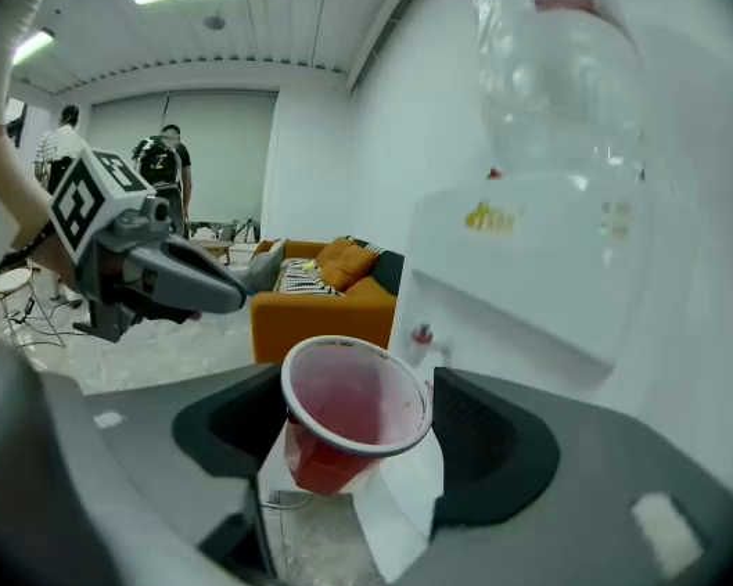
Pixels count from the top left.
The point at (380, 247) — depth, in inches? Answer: 57.6 inches.
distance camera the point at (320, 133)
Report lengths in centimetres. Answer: 225.8 centimetres from the camera.
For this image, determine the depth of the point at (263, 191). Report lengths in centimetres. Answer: Roughly 234.6 centimetres from the viewpoint.
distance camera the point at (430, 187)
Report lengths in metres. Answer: It's roughly 0.895 metres from the lens.
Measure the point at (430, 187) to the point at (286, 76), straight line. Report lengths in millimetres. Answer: Looks like 2929 millimetres.
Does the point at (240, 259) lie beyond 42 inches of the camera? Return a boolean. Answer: true
